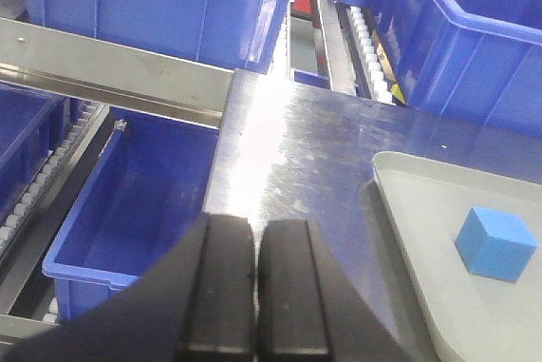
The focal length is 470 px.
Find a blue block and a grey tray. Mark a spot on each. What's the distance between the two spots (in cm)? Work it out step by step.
Blue block: pixel (495, 244), depth ≈ 31.1 cm
Grey tray: pixel (495, 330), depth ≈ 28.4 cm
Difference in the image plane ≈ 4.7 cm
Depth difference = 31.1 − 28.4 = 2.7 cm
Total distance = √(difference in the image plane² + depth difference²) = √(4.7² + 2.7²) = 5.4 cm
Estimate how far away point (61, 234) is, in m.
0.788
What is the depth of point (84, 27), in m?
0.588
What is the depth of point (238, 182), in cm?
36.9
